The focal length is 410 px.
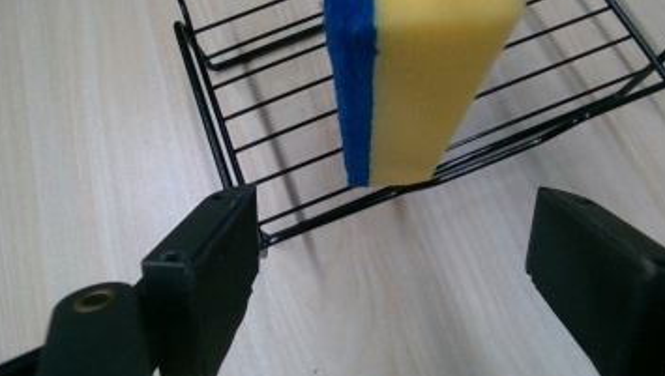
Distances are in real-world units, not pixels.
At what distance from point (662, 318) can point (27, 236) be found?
10.54 inches

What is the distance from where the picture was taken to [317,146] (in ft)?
0.717

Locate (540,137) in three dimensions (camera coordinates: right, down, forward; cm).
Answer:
(10.8, -2.6, 20.4)

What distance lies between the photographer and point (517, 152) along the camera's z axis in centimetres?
20.3

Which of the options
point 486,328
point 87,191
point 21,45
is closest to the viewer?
point 486,328

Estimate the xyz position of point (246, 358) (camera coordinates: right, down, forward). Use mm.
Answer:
(-40, 79, 193)

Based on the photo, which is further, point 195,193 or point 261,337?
point 195,193

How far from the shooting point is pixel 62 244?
0.721 ft

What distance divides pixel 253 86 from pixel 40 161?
0.416 ft

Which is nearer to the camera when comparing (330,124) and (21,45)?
(330,124)

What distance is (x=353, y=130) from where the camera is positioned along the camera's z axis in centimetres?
11.1

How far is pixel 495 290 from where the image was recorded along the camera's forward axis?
188mm

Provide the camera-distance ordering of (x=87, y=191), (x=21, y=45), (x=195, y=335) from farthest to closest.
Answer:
(x=21, y=45) > (x=87, y=191) > (x=195, y=335)

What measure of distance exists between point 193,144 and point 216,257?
0.545ft

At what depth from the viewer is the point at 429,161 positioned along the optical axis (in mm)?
137

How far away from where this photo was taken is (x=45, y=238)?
0.222 m

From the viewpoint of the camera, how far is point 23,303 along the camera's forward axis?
0.698ft

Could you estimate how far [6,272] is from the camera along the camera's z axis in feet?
0.718

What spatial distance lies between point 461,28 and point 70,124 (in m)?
0.243

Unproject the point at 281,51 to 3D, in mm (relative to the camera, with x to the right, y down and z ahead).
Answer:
(-29, -80, 238)

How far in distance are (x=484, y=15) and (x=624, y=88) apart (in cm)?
18.3

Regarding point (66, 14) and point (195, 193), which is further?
point (66, 14)

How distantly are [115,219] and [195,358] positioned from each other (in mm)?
176
